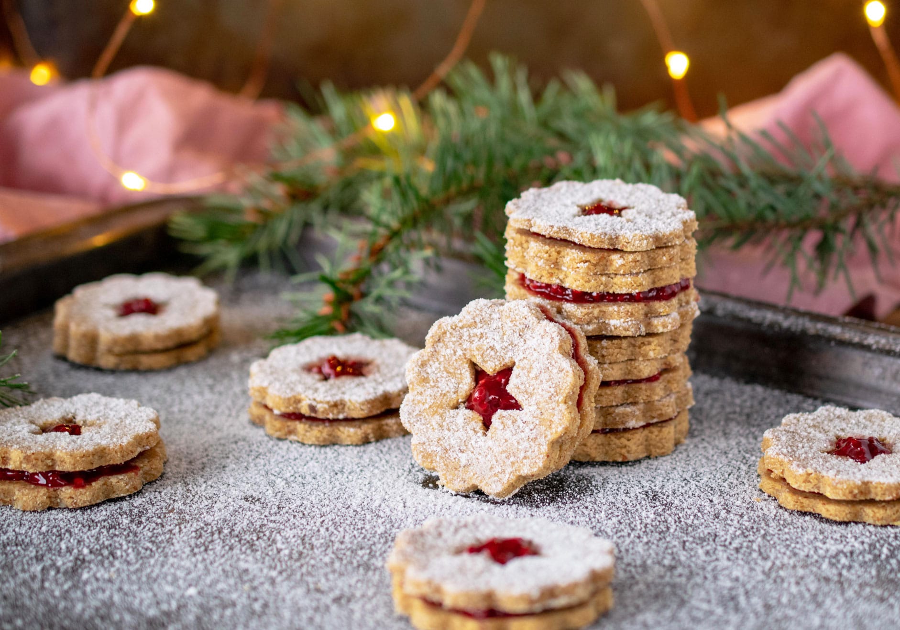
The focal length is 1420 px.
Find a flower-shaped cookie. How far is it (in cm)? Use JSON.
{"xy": [330, 389], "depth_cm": 48.8}
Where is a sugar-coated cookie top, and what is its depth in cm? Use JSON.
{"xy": [485, 573], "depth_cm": 38.2}
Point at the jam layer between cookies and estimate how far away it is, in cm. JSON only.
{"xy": [605, 295], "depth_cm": 45.1}
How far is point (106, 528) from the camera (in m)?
0.433
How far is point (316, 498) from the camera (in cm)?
45.0
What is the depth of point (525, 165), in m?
0.569
